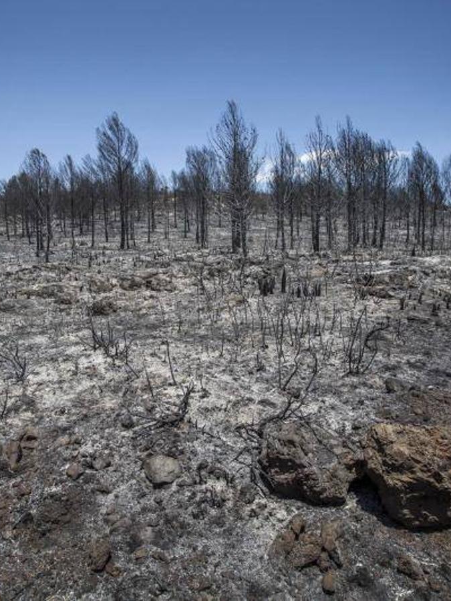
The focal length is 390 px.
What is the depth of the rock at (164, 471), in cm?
349.0
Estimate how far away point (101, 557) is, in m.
2.711
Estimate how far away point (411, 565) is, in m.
2.574
